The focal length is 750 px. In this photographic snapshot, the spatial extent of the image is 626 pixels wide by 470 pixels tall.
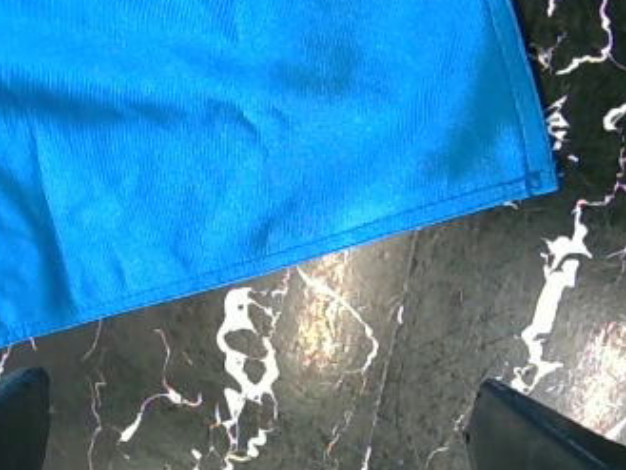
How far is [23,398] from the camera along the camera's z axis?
13.3cm

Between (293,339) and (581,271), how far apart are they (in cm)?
9.7

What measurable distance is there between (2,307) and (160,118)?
0.121 m

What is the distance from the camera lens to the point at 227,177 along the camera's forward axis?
0.831 ft

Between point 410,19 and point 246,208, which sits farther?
point 246,208

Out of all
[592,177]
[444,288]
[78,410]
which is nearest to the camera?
[592,177]

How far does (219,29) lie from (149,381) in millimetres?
138

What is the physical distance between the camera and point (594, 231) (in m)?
0.212

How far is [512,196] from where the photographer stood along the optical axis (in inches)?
8.48

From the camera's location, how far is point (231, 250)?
10.21 inches

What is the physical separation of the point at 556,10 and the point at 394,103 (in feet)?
0.161

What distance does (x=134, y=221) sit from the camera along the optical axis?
273 mm

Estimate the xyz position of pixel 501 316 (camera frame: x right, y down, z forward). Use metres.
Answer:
(0.056, 0.025, 0.228)

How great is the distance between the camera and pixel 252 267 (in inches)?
10.15

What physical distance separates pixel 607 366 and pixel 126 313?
0.566ft

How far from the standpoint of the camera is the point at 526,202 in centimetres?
21.8

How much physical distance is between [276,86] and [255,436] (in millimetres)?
128

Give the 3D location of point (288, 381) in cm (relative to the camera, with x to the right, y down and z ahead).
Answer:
(-0.9, 5.3, 26.4)

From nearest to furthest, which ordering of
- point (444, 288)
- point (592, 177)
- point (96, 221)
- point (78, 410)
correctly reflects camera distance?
point (592, 177) → point (444, 288) → point (96, 221) → point (78, 410)

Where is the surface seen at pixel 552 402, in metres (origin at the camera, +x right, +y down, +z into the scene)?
(0.072, 0.051, 0.228)

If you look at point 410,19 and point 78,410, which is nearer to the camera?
point 410,19

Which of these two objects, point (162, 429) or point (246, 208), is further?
point (162, 429)

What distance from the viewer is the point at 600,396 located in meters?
0.222
